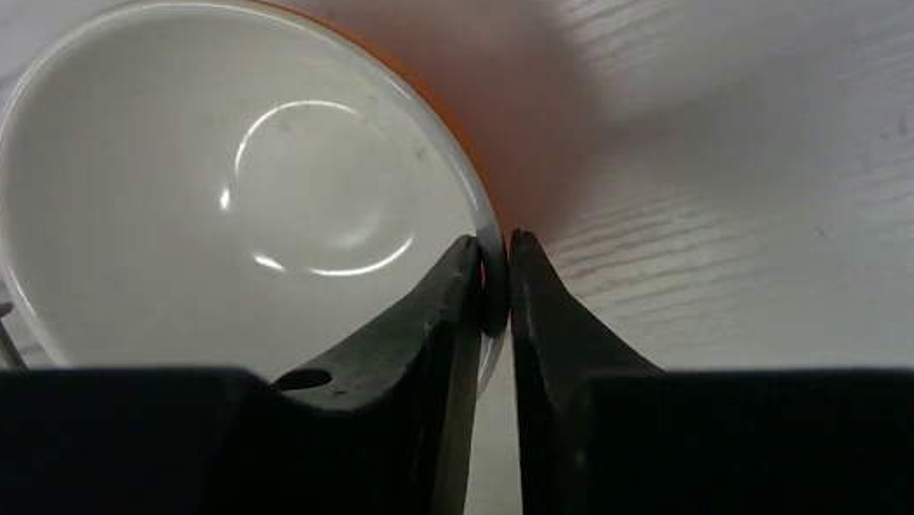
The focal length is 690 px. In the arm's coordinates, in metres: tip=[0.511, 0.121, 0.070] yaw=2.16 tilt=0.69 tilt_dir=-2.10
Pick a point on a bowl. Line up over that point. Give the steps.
Bowl: at (240, 190)
Going straight down, the gripper lands at: (549, 196)
Error right in the image ≈ -0.083 m
Error up in the image ≈ -0.001 m
Image right, in the arm's axes = (cos(yaw), sin(yaw)) = (cos(2.16), sin(2.16)) = (-0.556, 0.831)
Image up, in the arm's axes = (-sin(yaw), cos(yaw)) = (-0.831, -0.556)
Move = error right · image right + error up · image up = -0.083 · (-0.556, 0.831) + (-0.001) · (-0.831, -0.556) = (0.047, -0.068) m
Goal = tip + move = (0.511, 0.121) + (0.047, -0.068) = (0.558, 0.053) m
Distance to move = √(0.047² + (-0.068)²) = 0.083 m
Lined up before the move (within 0.02 m)? 0.083 ≥ 0.02, so no
